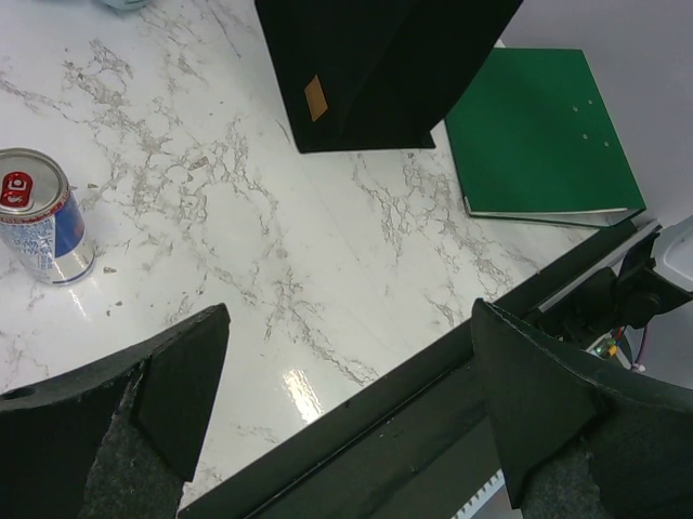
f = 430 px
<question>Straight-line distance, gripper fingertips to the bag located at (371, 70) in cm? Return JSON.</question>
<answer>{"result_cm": 32.2}</answer>
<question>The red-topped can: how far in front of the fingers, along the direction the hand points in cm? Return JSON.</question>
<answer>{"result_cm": 11.2}</answer>
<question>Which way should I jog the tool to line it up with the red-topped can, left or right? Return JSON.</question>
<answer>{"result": "left"}</answer>
